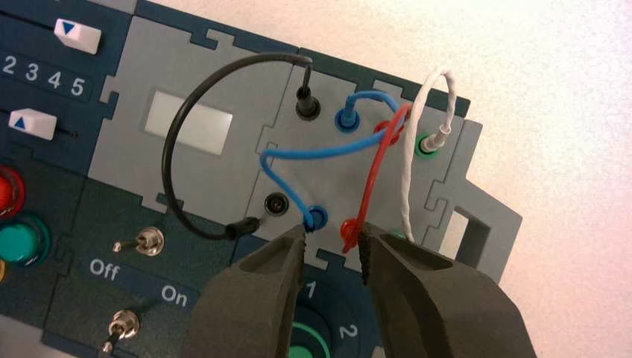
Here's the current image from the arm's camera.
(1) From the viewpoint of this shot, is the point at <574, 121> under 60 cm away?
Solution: yes
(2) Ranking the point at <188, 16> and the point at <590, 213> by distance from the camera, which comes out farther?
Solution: Ranking the point at <188, 16> and the point at <590, 213> by depth, the farther comes out as the point at <590, 213>.
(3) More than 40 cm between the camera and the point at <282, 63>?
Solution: no
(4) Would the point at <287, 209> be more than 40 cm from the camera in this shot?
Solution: no
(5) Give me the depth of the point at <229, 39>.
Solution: Looking through the camera, the point at <229, 39> is about 18.2 cm away.
